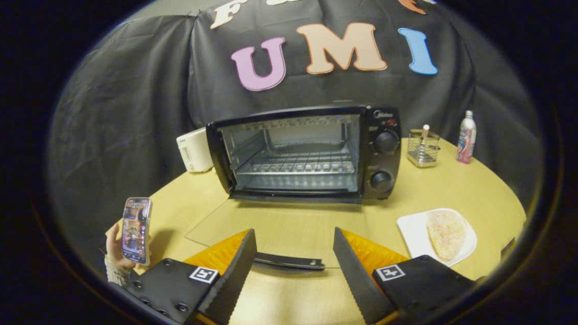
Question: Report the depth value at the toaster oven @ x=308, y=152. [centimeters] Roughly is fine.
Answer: 47

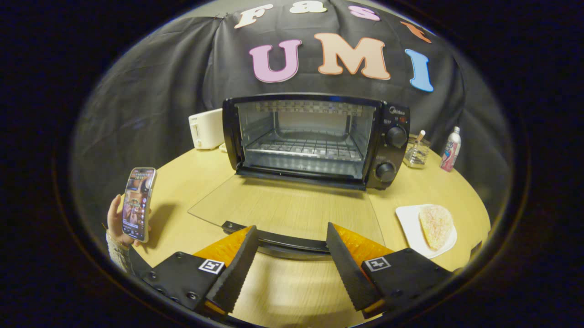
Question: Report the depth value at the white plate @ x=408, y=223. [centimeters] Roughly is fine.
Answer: 18

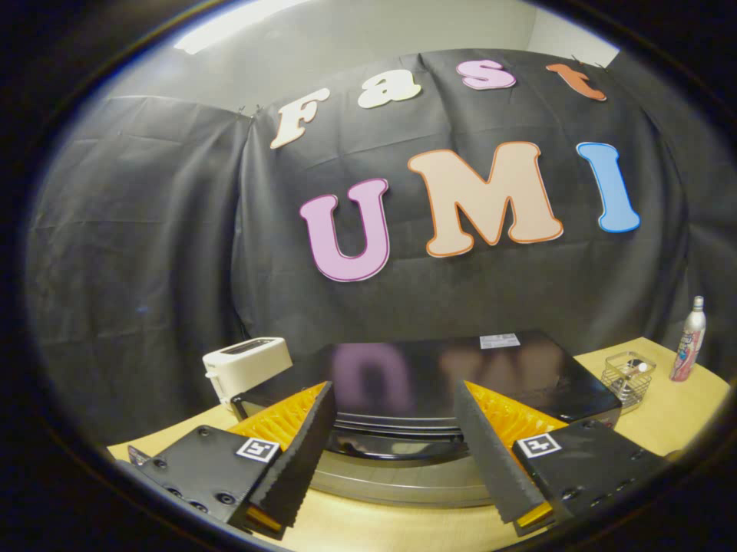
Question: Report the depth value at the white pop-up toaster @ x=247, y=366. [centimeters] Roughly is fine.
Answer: 46

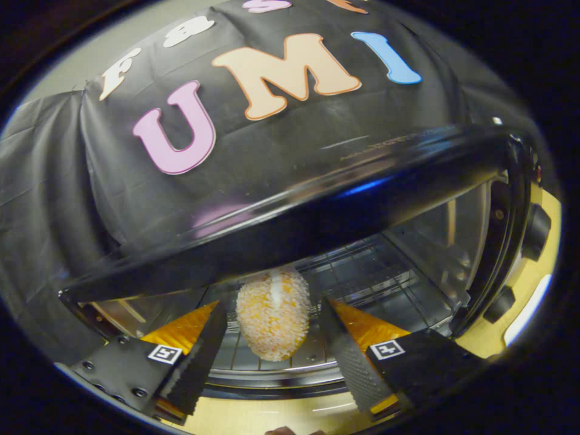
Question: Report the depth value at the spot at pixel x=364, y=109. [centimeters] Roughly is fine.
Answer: 43

